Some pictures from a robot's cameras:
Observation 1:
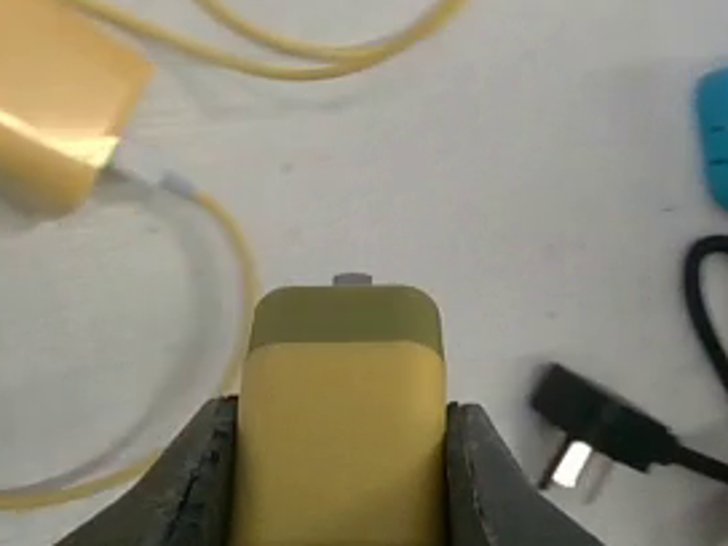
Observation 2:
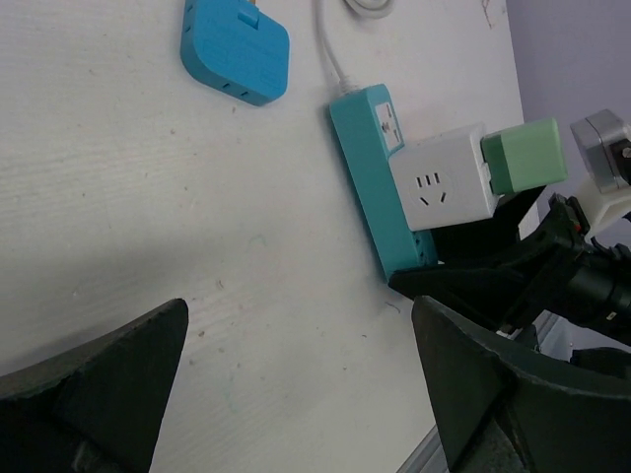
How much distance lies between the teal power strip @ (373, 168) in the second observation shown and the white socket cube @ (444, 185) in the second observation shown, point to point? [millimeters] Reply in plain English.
They're about 53 millimetres apart.
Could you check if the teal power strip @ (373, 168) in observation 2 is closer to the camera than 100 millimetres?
nope
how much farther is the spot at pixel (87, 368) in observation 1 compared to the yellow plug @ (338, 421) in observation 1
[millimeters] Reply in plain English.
The spot at pixel (87, 368) in observation 1 is farther by 133 millimetres.
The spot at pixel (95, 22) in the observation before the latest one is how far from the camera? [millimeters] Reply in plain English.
Roughly 237 millimetres from the viewpoint.
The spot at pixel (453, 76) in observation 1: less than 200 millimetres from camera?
nope
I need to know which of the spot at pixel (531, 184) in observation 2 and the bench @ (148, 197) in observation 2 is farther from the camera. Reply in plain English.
Farther: the spot at pixel (531, 184) in observation 2
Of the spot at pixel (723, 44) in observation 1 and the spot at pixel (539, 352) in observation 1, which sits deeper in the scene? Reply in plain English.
That would be the spot at pixel (723, 44) in observation 1.
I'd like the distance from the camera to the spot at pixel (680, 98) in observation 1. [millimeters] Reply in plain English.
Around 384 millimetres.
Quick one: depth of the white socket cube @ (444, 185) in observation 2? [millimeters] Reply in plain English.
257 millimetres or so.
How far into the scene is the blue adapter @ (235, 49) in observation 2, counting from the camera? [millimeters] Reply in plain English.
I'd estimate 220 millimetres.
